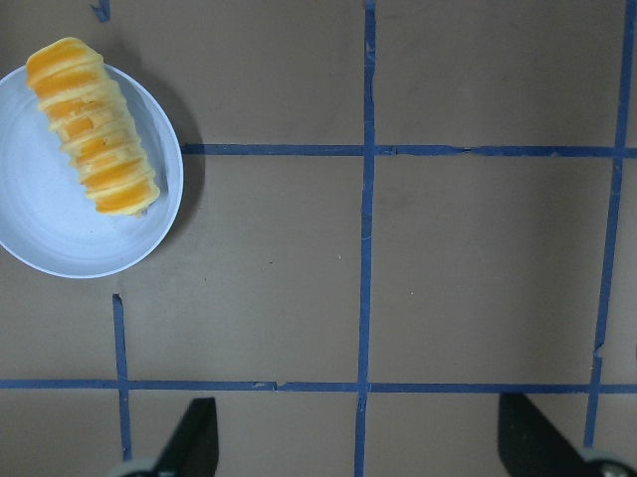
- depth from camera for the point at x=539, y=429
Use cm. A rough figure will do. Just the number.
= 12
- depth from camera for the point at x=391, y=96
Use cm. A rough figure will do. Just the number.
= 43
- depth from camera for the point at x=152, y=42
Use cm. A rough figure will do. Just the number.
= 42
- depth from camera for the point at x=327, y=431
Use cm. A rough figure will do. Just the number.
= 48
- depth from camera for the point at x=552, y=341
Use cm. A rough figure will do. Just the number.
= 47
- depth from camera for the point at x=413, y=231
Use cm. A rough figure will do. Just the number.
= 45
